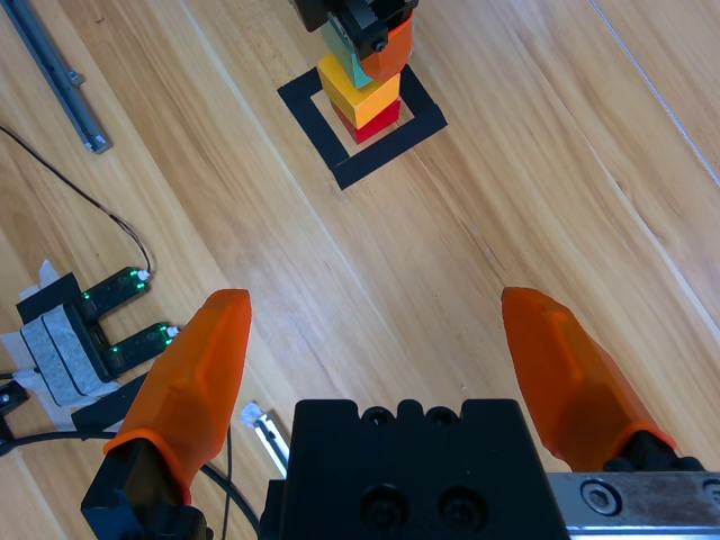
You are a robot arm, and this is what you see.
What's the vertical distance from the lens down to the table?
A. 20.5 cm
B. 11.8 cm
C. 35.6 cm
C
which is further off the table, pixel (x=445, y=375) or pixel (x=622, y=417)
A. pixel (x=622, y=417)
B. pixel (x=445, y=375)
A
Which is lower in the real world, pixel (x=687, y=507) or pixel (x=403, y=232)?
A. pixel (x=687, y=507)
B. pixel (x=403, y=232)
B
